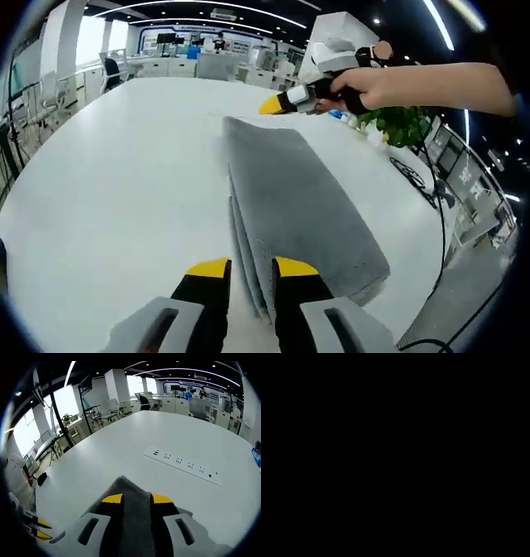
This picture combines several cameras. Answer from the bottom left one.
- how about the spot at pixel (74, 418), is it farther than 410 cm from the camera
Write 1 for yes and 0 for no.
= 0
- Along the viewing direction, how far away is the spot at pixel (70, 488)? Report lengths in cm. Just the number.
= 22.3
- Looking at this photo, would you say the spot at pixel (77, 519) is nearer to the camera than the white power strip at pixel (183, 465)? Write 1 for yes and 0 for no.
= 1
